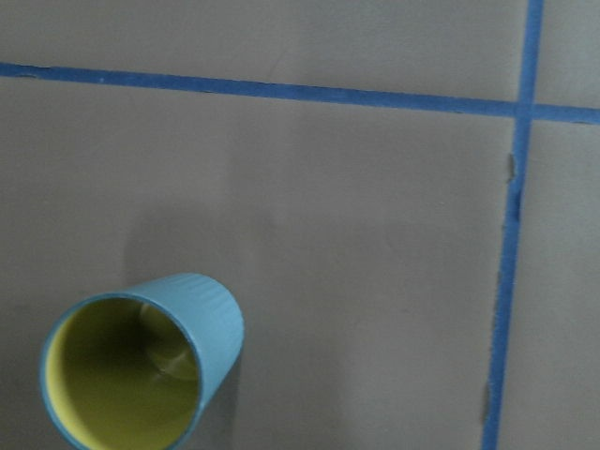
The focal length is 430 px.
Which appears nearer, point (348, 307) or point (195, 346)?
point (195, 346)

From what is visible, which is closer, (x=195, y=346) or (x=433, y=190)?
(x=195, y=346)

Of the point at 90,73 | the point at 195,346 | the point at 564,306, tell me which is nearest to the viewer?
the point at 195,346

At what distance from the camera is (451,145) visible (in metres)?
0.286

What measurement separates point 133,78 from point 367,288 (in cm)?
21.9

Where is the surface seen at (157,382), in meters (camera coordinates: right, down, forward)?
(-0.093, 0.103, 0.279)

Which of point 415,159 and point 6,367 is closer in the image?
point 415,159

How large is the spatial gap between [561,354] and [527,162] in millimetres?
127

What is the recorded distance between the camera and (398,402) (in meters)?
0.291

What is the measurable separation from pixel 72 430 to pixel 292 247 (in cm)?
16.0

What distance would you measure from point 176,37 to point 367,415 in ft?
0.956

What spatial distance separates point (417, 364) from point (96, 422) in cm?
19.6

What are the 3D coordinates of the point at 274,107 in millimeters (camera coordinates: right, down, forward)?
(-18, -80, 297)

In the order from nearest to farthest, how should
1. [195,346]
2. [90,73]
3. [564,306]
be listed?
[195,346], [564,306], [90,73]

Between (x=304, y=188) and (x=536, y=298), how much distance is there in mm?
168

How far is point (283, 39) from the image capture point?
295 mm

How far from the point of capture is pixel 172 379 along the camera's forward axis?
11.40 inches

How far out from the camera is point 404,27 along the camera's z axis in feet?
0.945

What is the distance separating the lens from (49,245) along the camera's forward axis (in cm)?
31.2

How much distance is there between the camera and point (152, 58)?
0.997 ft

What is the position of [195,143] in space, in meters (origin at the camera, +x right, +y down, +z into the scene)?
(-0.074, -0.056, 0.302)

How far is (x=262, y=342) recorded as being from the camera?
0.981 feet

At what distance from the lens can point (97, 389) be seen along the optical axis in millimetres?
241
